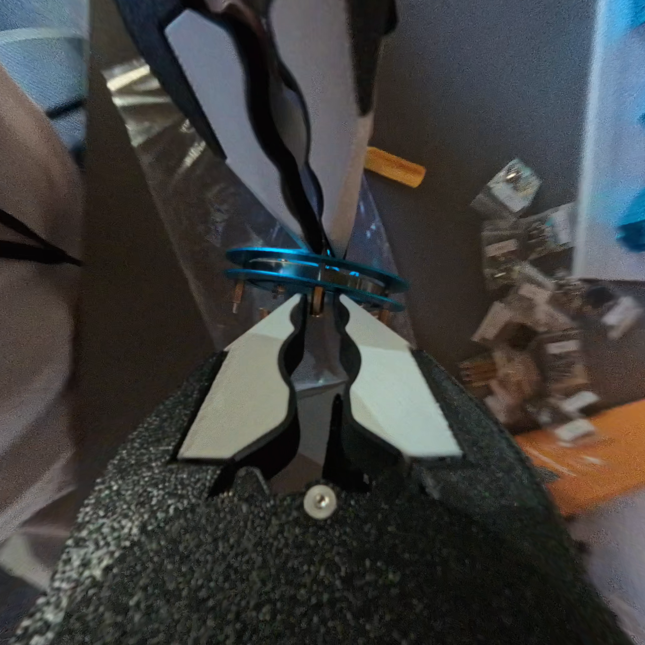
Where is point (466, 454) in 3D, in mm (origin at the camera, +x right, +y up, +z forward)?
(33, -30, 63)

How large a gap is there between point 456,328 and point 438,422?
0.218 metres

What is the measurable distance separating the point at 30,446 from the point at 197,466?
0.796 ft

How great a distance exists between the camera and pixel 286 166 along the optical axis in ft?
0.393

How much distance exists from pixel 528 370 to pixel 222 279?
0.986 ft

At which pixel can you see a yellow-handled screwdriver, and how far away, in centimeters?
[394, 167], 23.7 centimeters

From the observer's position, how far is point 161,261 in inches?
9.36

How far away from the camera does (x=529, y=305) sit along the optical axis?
263 mm

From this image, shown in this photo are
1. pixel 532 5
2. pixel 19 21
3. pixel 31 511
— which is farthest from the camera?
pixel 19 21

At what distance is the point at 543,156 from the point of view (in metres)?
0.258

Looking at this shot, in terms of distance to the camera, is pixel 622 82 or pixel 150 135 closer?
pixel 150 135

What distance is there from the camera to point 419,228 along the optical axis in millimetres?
255

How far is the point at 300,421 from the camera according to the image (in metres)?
0.257

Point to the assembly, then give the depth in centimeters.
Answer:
[264,257], 14.2 centimeters

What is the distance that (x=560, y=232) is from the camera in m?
0.264

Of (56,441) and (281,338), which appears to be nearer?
(281,338)

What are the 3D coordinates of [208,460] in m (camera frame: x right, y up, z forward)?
(-0.025, -0.031, 0.063)

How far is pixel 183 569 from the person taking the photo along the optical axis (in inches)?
1.71

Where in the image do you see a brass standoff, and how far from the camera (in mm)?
(316, 302), 139 mm

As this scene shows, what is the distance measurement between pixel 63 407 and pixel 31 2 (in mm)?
1404
